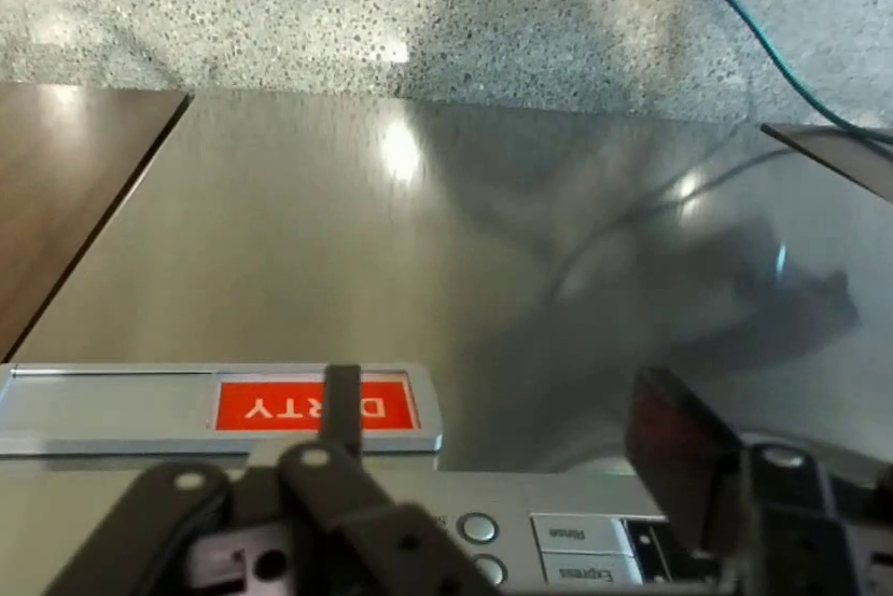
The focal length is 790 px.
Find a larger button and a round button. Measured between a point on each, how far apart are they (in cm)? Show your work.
Larger button: pixel (566, 532), depth ≈ 24.7 cm
Round button: pixel (475, 524), depth ≈ 24.8 cm
Difference in the image plane ≈ 2.8 cm
Depth difference = 24.8 − 24.7 = 0.1 cm
Straight-line distance = √(difference in the image plane² + depth difference²) = √(2.8² + 0.1²) = 2.8 cm
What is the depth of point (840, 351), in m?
0.40
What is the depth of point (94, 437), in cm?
28.2
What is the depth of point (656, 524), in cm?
25.3
